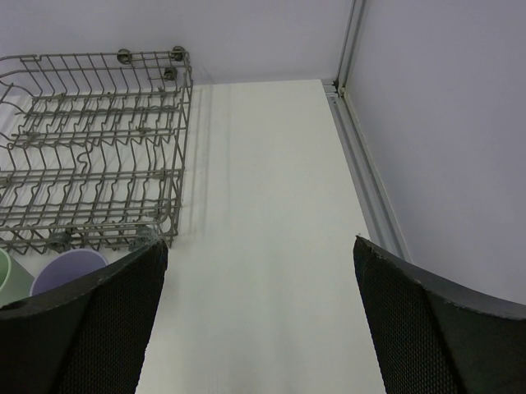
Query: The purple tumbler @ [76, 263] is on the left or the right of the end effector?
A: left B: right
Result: A
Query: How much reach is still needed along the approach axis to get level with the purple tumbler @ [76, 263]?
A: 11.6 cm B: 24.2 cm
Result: A
